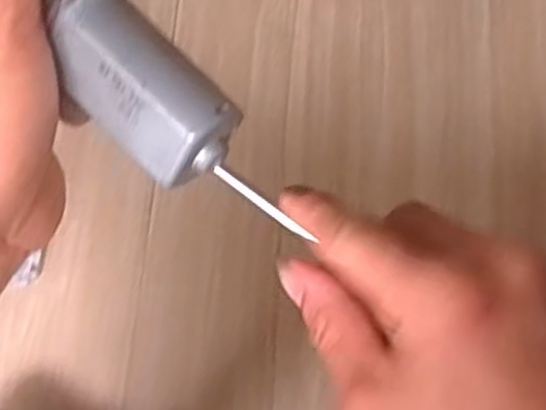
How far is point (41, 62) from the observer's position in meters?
0.25

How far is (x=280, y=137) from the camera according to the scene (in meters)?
0.83

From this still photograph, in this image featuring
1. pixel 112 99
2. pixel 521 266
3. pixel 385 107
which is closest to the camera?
pixel 521 266

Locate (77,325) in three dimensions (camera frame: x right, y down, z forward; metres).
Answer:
(-0.190, 0.118, 0.791)

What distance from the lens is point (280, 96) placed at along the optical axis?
2.764ft

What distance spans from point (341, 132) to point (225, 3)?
0.714ft

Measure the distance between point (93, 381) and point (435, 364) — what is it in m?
0.61

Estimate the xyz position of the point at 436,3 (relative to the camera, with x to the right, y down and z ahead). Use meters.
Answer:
(0.199, -0.248, 0.846)

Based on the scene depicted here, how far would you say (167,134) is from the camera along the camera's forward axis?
0.25 m

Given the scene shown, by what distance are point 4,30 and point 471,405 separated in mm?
184

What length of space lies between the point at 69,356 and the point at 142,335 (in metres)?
0.07

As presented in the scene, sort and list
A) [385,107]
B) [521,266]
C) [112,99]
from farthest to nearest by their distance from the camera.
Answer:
[385,107] > [112,99] > [521,266]

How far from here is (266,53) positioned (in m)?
0.86

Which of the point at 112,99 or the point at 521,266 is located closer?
the point at 521,266

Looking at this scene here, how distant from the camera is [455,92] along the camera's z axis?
81.5cm

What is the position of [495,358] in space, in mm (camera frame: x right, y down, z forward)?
(65, 45, 208)

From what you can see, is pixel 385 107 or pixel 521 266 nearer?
pixel 521 266

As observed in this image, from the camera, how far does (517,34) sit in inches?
32.44

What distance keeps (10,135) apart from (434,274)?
142mm

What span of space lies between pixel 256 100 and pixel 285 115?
0.04m

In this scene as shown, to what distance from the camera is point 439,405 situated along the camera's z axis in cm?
21.4

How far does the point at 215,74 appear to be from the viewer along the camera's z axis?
2.826 feet
